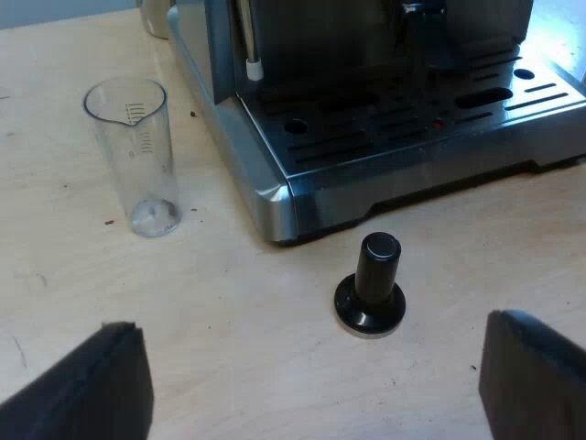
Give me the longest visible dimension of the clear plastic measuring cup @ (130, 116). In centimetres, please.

11.7 cm

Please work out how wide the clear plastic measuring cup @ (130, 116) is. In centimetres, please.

4.4 cm

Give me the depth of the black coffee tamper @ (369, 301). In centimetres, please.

36.7 cm

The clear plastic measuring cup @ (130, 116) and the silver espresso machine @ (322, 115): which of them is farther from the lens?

the silver espresso machine

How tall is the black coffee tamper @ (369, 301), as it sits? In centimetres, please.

6.9 cm

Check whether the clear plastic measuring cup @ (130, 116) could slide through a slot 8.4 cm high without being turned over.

no

